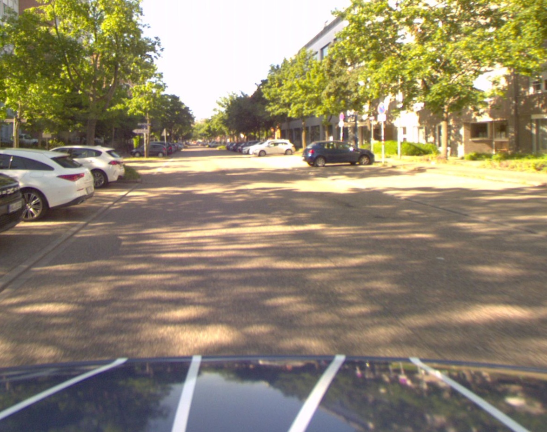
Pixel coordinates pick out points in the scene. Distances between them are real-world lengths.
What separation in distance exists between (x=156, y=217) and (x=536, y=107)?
22.6 m

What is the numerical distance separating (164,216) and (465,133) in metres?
26.1

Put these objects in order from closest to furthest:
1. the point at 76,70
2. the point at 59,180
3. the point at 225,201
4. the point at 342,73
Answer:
1. the point at 59,180
2. the point at 225,201
3. the point at 76,70
4. the point at 342,73

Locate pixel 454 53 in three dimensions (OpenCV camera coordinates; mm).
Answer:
(7316, -6823, 18355)

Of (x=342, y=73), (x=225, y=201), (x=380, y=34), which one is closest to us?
(x=225, y=201)

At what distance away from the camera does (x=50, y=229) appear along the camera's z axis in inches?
305

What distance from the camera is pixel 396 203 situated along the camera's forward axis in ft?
38.5

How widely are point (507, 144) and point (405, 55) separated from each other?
14.5 m

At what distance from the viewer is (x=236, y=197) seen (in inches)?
485

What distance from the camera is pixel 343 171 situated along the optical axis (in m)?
21.1

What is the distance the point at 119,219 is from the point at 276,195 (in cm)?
518

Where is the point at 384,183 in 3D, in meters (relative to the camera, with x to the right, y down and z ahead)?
(3.75, -1.23, 15.99)

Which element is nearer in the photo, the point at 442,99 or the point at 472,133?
the point at 442,99

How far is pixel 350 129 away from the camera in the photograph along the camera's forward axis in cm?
4980

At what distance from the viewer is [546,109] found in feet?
77.6

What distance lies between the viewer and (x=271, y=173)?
67.3 ft

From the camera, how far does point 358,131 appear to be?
44058 mm

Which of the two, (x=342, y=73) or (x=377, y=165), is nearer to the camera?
(x=377, y=165)

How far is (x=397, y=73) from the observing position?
19732mm

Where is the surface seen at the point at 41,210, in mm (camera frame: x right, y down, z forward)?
(-4523, -58, 7654)

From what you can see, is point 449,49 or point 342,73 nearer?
point 449,49

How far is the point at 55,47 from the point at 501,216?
50.6 feet

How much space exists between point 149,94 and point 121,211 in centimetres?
3092
